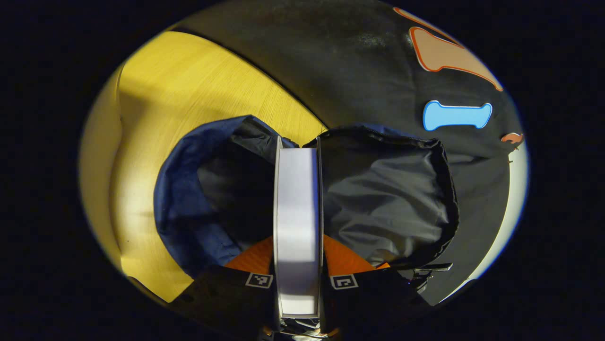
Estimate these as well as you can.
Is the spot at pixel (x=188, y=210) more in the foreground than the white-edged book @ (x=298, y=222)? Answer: No.
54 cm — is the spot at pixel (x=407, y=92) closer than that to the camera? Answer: Yes.
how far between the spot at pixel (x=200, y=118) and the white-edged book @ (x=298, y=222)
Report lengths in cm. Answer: ~23.4 cm.
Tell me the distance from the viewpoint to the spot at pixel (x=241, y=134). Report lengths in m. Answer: ~0.172 m.
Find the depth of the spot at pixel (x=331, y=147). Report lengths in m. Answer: ~0.184 m.
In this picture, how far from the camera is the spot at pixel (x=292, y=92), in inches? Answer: ~13.6 in.
